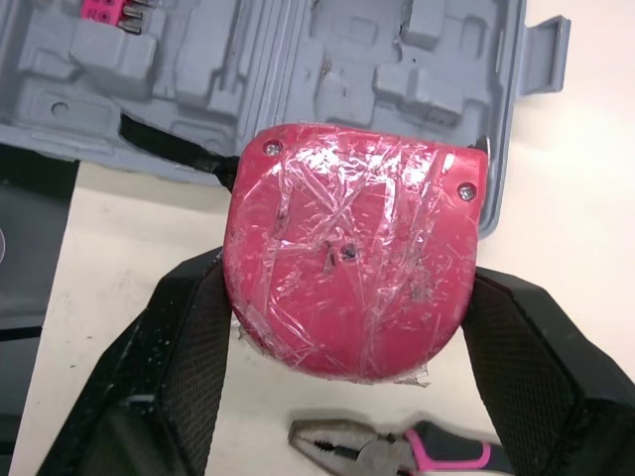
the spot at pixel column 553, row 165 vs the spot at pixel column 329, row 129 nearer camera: The spot at pixel column 329, row 129.
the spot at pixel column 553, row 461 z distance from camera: 6.2 centimetres.
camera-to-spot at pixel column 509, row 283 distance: 8.5 centimetres.
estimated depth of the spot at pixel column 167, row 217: 18.9 centimetres.
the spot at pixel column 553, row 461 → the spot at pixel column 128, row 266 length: 18.1 centimetres.
